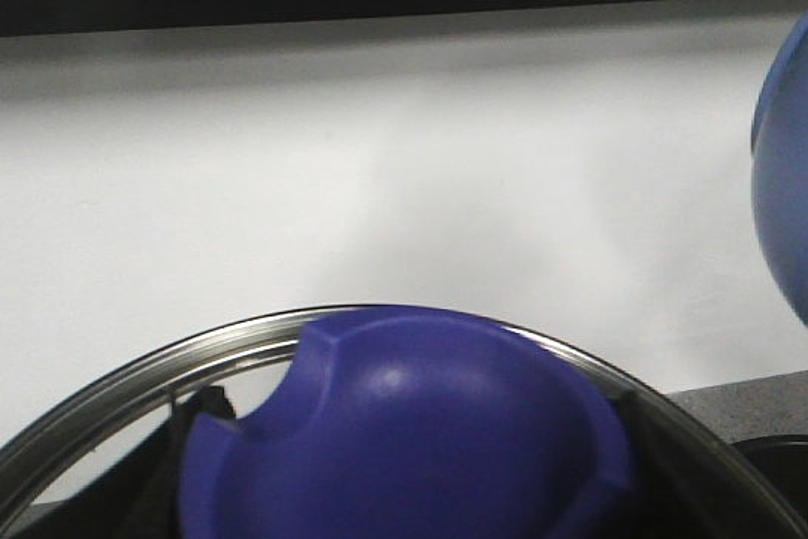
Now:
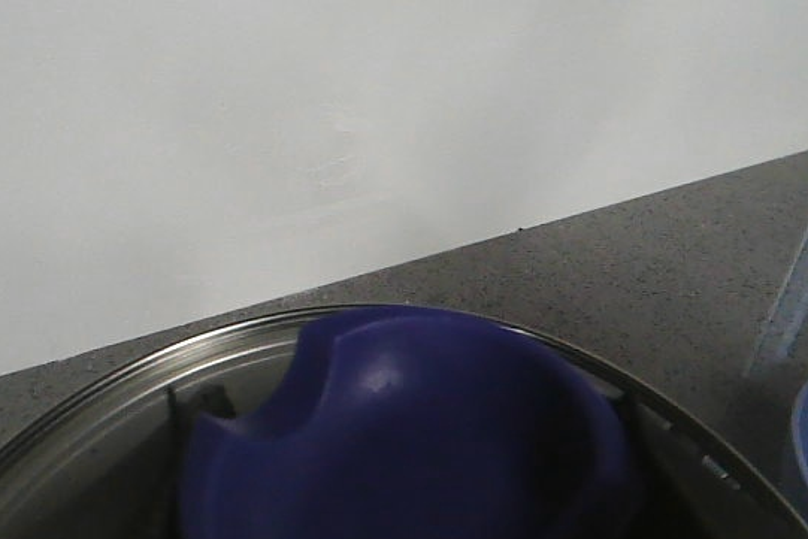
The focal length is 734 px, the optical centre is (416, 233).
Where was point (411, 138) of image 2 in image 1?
[768, 287]
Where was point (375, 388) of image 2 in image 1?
moved
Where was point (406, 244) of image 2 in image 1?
[752, 371]
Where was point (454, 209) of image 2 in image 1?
[796, 346]
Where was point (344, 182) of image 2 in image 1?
[711, 319]
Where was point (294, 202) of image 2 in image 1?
[673, 331]
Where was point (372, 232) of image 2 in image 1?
[726, 359]
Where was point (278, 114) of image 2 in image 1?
[674, 267]
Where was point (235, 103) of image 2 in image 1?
[646, 260]
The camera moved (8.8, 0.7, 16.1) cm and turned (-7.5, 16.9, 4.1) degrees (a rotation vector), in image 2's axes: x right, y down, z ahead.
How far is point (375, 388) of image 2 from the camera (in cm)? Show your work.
Same point in image 1: it moved, so can't triangulate
Depth by eye ~ 11.1 cm
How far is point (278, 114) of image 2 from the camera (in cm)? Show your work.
Same point in image 1: (674, 267)
Lens distortion: small
Corrected for the turn = (674, 267) rotated by (7.5, -16.9, -4.1) degrees = (446, 161)
Disparity in x = 446 - 278 = 168 px
Pixels from centre = 446 - 416 = 30 px
Depth = (focal length * move right - pixels from centre * move ahead) / disparity = (734 * 8.8 - 30 * 16.1) / 168 = (6459.2 - 483) / 168 = 5976.2 / 168 = 35.6 cm
